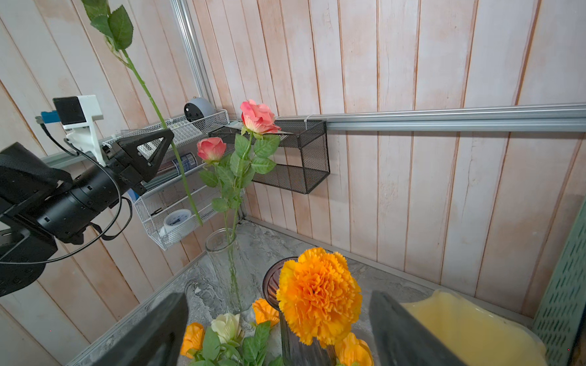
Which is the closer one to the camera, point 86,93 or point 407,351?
point 407,351

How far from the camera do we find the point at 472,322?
0.28 m

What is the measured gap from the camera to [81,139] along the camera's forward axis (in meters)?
0.28

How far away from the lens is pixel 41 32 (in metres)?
0.44

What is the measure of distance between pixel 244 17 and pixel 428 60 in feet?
1.54

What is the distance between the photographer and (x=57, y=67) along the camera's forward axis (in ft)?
1.51

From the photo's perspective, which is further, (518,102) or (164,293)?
(164,293)

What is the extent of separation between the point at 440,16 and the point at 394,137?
0.21 metres

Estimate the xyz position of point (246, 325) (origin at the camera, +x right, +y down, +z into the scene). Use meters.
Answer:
(-0.116, 0.324, 0.543)

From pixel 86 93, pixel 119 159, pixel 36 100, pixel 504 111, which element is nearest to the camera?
pixel 119 159

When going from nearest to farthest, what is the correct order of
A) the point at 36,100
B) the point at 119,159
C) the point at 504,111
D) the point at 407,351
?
the point at 407,351 → the point at 119,159 → the point at 504,111 → the point at 36,100

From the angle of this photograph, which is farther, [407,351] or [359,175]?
[359,175]

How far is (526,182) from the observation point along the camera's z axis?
16.13 inches

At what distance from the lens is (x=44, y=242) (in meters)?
0.26

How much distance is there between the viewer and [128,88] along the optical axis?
0.57 m

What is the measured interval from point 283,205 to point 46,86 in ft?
2.28

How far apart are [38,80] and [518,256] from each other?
104.9 centimetres

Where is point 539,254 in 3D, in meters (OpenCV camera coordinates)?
(0.453, 0.121, 0.440)

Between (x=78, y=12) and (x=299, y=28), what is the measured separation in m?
0.52

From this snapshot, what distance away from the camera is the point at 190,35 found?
2.161 ft

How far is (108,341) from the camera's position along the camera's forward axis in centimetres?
57.1

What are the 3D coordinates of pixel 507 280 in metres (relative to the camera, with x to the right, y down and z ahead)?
(0.441, 0.186, 0.489)

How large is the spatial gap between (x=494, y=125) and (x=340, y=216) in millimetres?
406
